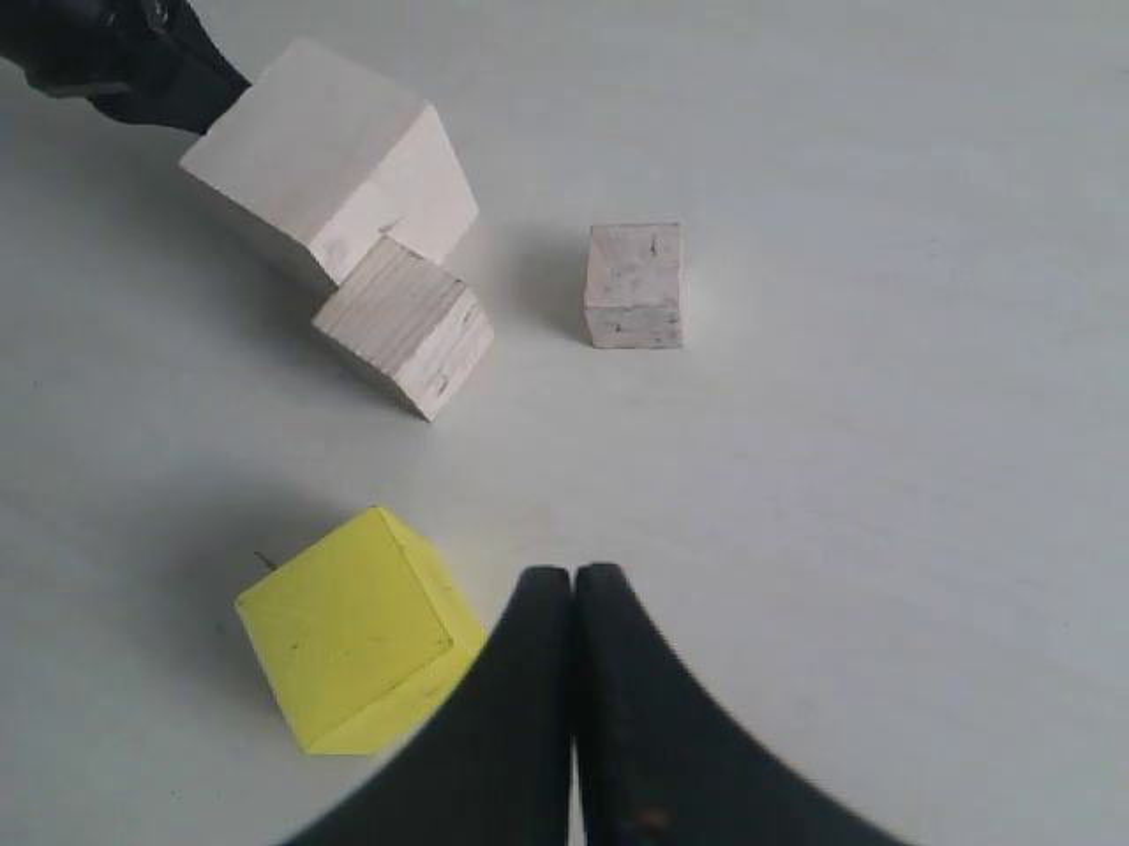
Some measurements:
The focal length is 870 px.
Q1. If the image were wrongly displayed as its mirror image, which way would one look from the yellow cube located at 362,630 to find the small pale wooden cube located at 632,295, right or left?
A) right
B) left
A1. B)

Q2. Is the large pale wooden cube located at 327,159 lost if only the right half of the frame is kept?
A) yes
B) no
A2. A)

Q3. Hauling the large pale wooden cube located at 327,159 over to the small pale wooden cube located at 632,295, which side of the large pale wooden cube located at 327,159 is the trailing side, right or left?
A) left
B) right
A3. A)

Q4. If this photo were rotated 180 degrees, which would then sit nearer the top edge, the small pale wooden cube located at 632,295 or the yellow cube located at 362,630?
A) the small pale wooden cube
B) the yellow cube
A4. B)

